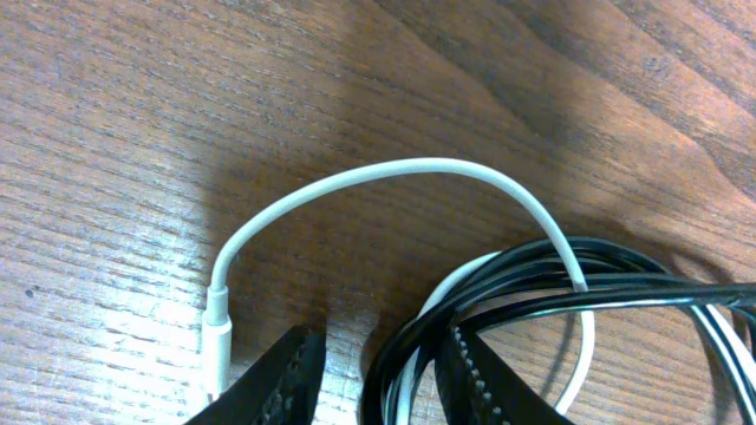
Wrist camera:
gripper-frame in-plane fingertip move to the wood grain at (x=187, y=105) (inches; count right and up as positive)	-1.7, 2.2
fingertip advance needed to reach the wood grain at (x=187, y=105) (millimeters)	16
